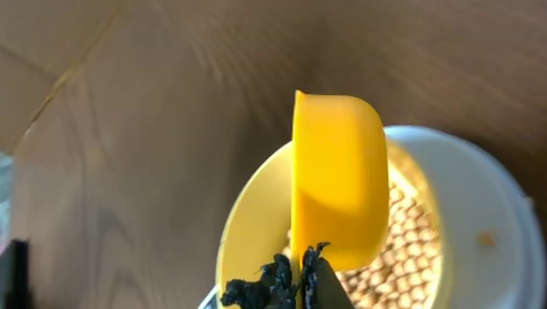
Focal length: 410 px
- Identify whichever of the surface at <156, 88> and the surface at <135, 33> lies farther from the camera.
- The surface at <135, 33> lies farther out.
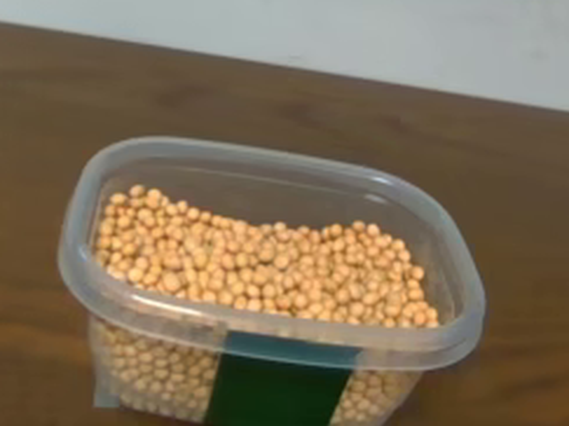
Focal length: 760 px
- Identify whichever of the surface at <230, 132> and the surface at <401, 29> lies farther from the camera.
- The surface at <401, 29> lies farther out.
